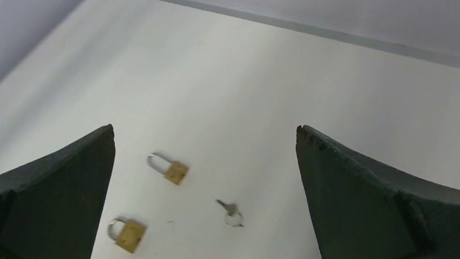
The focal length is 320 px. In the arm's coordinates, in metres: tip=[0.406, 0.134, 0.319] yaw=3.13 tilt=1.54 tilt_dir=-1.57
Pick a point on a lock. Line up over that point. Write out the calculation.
Lock: pixel (175, 173)
Where the gripper would land: (278, 257)
Error right in the image ≈ -0.136 m
Error up in the image ≈ 0.120 m
Image right, in the arm's axes = (cos(yaw), sin(yaw)) = (cos(3.13), sin(3.13)) = (-1.000, 0.012)
Image up, in the arm's axes = (-sin(yaw), cos(yaw)) = (-0.012, -1.000)
Move = error right × image right + error up × image up = -0.136 × (-1.000, 0.012) + 0.120 × (-0.012, -1.000) = (0.135, -0.122) m
Target = tip + move = (0.406, 0.134) + (0.135, -0.122) = (0.541, 0.012) m
Distance to move = √(0.135² + (-0.122)²) = 0.182 m
Already lined up (within 0.02 m)? 0.182 ≥ 0.02, so no
